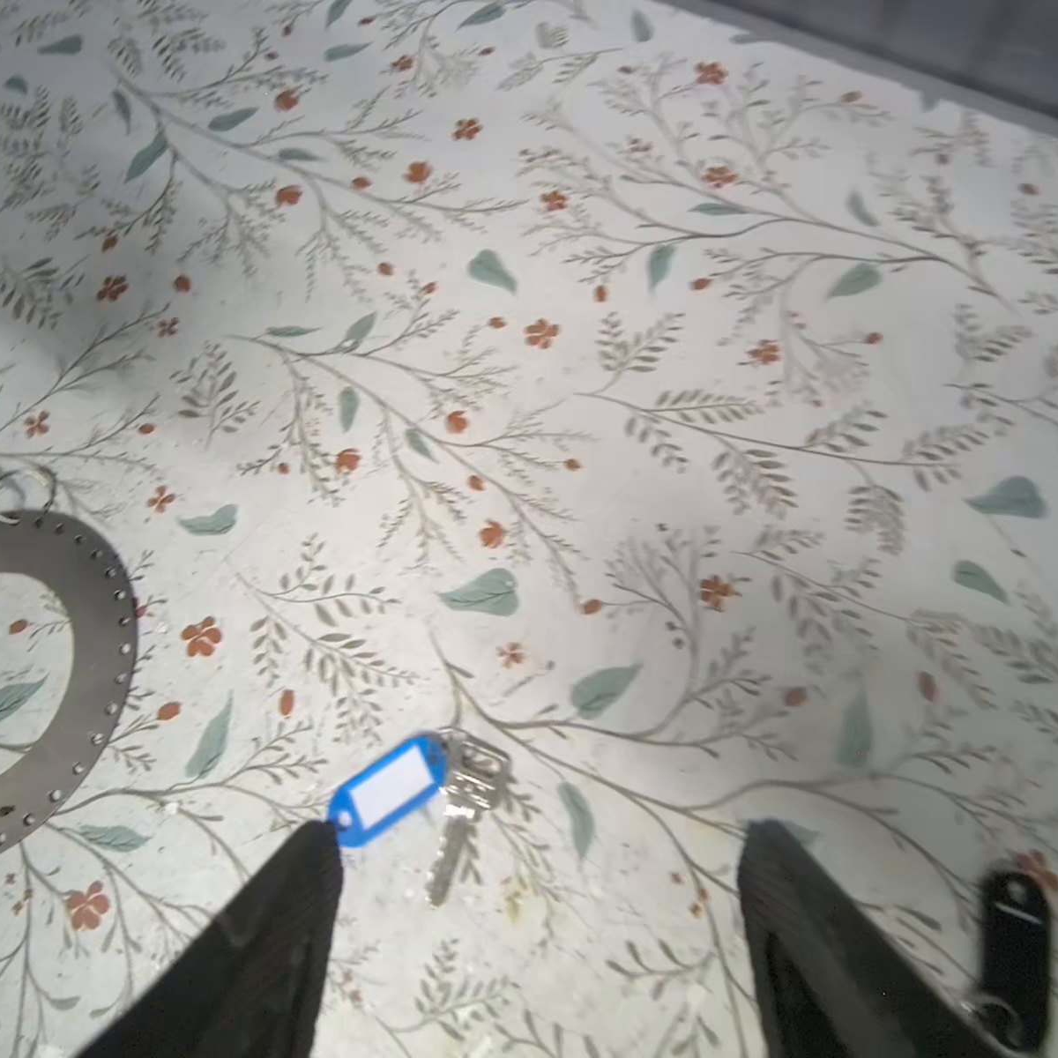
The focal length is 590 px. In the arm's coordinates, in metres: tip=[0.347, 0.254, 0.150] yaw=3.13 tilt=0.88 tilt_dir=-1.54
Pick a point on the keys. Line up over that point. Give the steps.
Keys: pixel (457, 830)
Going straight down, the gripper lands at: (557, 820)
Gap right in the image ~ -0.037 m
Gap up in the image ~ -0.003 m
Image right, in the arm's axes = (cos(yaw), sin(yaw)) = (cos(3.13), sin(3.13)) = (-1.000, 0.012)
Image up, in the arm's axes = (-sin(yaw), cos(yaw)) = (-0.012, -1.000)
Move = gap right * image right + gap up * image up = -0.037 * (-1.000, 0.012) + (-0.003) * (-0.012, -1.000) = (0.037, 0.003) m
New position = tip + move = (0.347, 0.254) + (0.037, 0.003) = (0.384, 0.257) m
Distance to move = sqrt(0.037**2 + 0.003**2) = 0.037 m
Already lined up (within 0.02 m)? 0.037 >= 0.02, so no
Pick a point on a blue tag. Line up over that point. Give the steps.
Blue tag: pixel (391, 790)
Going straight down, the gripper lands at: (557, 820)
Gap right in the image ~ -0.062 m
Gap up in the image ~ 0.010 m
Image right, in the arm's axes = (cos(yaw), sin(yaw)) = (cos(3.13), sin(3.13)) = (-1.000, 0.012)
Image up, in the arm's axes = (-sin(yaw), cos(yaw)) = (-0.012, -1.000)
Move = gap right * image right + gap up * image up = -0.062 * (-1.000, 0.012) + 0.010 * (-0.012, -1.000) = (0.062, -0.011) m
New position = tip + move = (0.347, 0.254) + (0.062, -0.011) = (0.409, 0.243) m
Distance to move = sqrt(0.062**2 + (-0.011)**2) = 0.063 m
Already lined up (within 0.02 m)? 0.063 >= 0.02, so no
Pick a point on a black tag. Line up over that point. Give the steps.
Black tag: pixel (1017, 944)
Going straight down, the gripper lands at: (557, 820)
Gap right in the image ~ 0.152 m
Gap up in the image ~ -0.035 m
Image right, in the arm's axes = (cos(yaw), sin(yaw)) = (cos(3.13), sin(3.13)) = (-1.000, 0.012)
Image up, in the arm's axes = (-sin(yaw), cos(yaw)) = (-0.012, -1.000)
Move = gap right * image right + gap up * image up = 0.152 * (-1.000, 0.012) + (-0.035) * (-0.012, -1.000) = (-0.152, 0.037) m
New position = tip + move = (0.347, 0.254) + (-0.152, 0.037) = (0.195, 0.291) m
Distance to move = sqrt((-0.152)**2 + 0.037**2) = 0.156 m
Already lined up (within 0.02 m)? 0.156 >= 0.02, so no
